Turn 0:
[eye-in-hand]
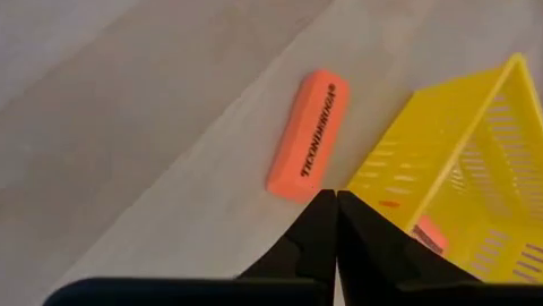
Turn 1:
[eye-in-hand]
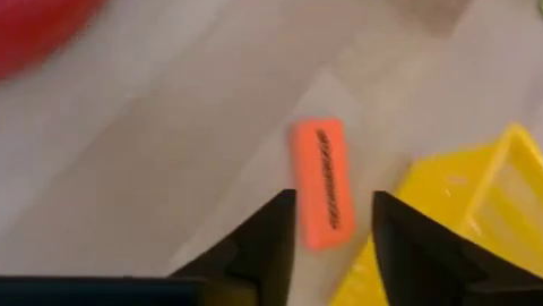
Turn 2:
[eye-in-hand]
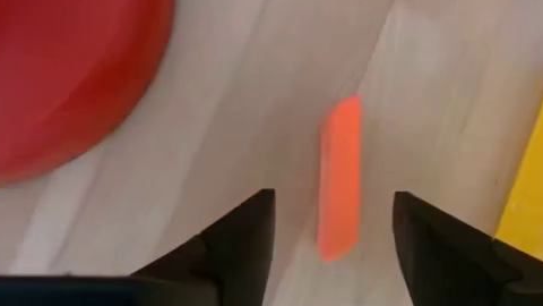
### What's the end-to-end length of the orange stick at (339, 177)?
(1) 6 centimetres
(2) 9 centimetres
1

